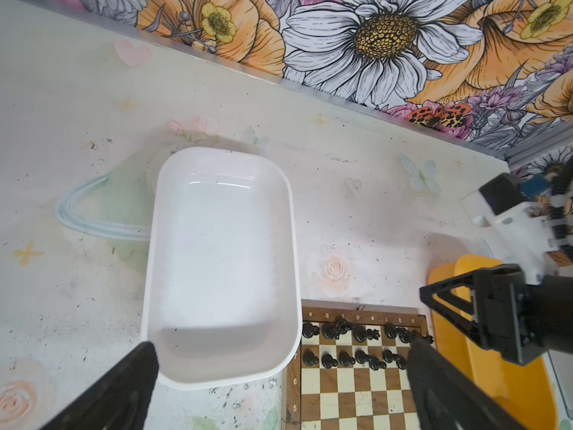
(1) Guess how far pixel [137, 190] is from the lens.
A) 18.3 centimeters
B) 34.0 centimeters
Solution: B
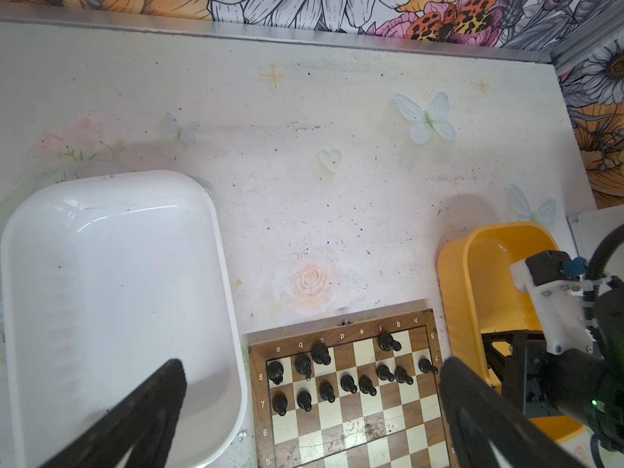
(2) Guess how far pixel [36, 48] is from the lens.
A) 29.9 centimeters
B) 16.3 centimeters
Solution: A
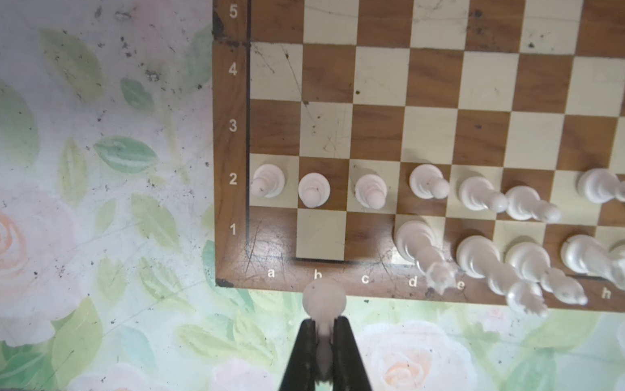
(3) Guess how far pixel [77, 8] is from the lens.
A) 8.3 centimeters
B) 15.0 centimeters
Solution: B
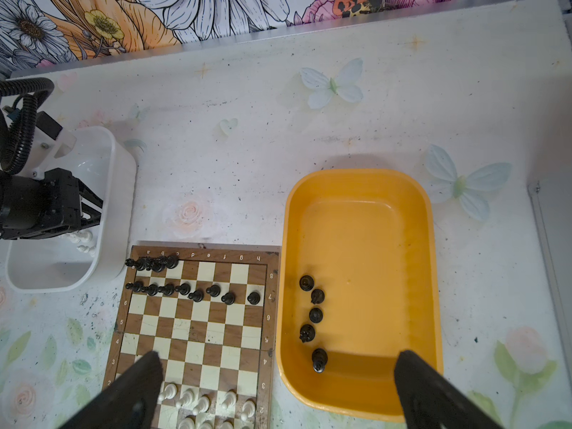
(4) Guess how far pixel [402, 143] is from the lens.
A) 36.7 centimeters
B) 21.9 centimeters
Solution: A
